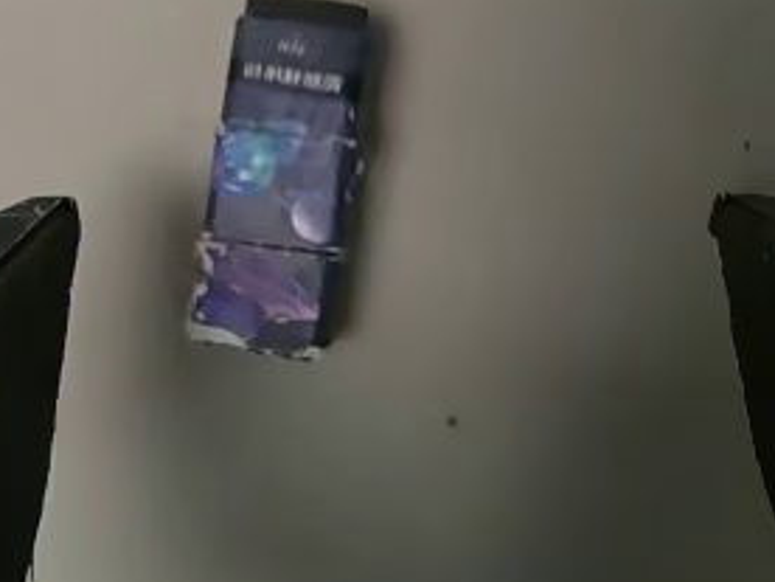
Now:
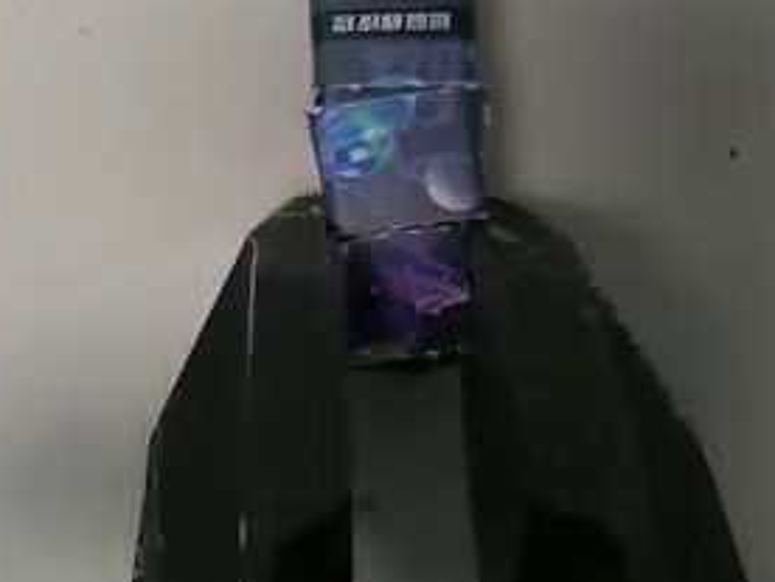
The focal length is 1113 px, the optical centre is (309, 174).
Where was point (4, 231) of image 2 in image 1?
[144, 197]
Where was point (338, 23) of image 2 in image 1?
moved
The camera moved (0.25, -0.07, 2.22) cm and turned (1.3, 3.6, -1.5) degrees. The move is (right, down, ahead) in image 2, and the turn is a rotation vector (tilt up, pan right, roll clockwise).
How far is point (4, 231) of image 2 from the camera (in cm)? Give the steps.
Match in image 1: (144, 197)
Lens distortion: small
Corrected for the turn = (144, 197) rotated by (-1.3, -3.6, 1.5) degrees = (71, 217)
Parallax in x = 71 - 4 = 67 px
Pixels from centre = 71 - 309 = -238 px
Depth = (focal length · move right - pixels from centre · move ahead) / parallax = (1113 · 0.25 - (-238) · 2.22) / 67 = (278.25 - (-528.36)) / 67 = 806.61 / 67 = 12.0 cm
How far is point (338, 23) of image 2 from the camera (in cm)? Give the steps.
Match in image 1: it moved, so can't triangulate
Estimated depth ≈ 10.9 cm
